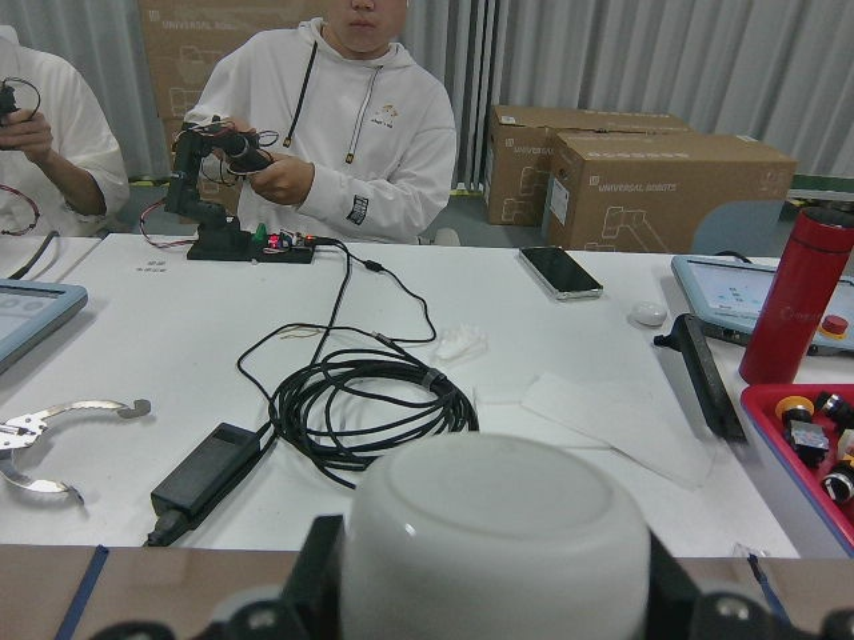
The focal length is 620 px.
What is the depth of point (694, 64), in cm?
311.0
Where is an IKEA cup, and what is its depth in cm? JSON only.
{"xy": [493, 492], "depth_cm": 11.9}
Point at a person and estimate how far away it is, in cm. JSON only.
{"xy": [355, 132], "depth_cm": 129.8}
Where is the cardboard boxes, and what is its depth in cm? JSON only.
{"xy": [669, 188], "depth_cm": 253.8}
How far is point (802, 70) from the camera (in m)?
3.132
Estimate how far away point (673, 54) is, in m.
3.080
